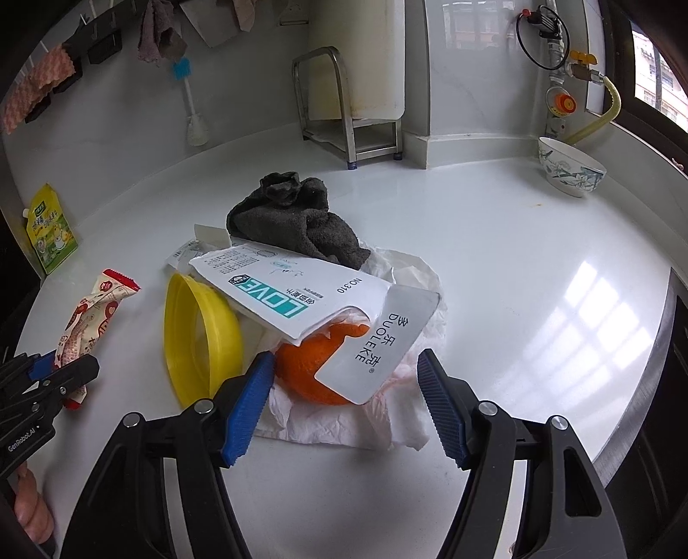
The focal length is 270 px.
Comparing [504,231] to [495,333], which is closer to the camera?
[495,333]

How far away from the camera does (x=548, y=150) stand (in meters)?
0.238

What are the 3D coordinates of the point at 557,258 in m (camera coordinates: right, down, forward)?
(0.186, -0.031, 0.176)

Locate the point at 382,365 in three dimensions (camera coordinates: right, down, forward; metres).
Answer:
(0.012, 0.024, 0.085)

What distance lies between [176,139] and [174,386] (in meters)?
0.451

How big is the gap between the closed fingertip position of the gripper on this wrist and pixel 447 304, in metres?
0.074

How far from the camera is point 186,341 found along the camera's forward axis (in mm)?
134

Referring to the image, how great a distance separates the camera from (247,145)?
0.411 m

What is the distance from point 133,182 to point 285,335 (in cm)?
51.8

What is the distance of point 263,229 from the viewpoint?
0.520 feet

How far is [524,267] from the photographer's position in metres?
0.173

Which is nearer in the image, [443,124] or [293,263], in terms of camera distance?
[293,263]

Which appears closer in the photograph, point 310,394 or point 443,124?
point 310,394

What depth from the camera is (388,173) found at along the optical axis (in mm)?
293

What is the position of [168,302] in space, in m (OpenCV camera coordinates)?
(-0.099, 0.005, 0.123)

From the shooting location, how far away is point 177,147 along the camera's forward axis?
1.170ft

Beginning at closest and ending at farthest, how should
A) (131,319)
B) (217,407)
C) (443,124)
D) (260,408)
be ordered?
(217,407) → (260,408) → (131,319) → (443,124)

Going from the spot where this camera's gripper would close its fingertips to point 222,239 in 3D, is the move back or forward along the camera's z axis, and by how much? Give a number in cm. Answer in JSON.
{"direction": "forward", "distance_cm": 3.8}

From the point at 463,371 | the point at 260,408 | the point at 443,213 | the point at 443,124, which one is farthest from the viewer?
the point at 443,124

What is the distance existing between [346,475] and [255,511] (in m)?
0.048

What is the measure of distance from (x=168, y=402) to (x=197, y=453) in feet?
0.337

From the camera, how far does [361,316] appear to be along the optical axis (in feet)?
0.328

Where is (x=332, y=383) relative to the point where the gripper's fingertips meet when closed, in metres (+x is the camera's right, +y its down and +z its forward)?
(-0.006, -0.006, -0.045)

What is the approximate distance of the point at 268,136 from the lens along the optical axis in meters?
0.418

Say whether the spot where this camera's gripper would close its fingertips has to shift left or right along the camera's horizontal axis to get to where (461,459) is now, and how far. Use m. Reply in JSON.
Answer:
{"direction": "right", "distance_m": 0.033}

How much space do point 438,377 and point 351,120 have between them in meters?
0.290

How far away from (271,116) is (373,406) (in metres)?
0.496
